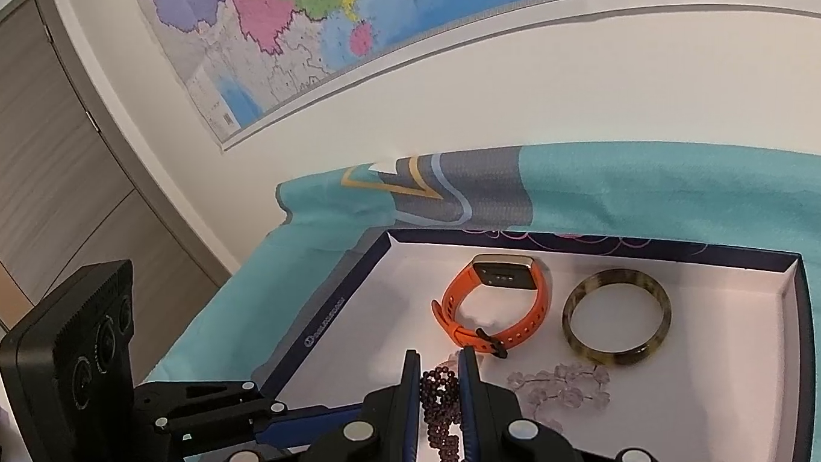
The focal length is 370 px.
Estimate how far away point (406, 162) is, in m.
0.362
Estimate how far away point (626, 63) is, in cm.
18.9
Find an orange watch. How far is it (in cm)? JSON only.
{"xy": [523, 273], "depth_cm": 21.9}
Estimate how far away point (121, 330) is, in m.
0.118
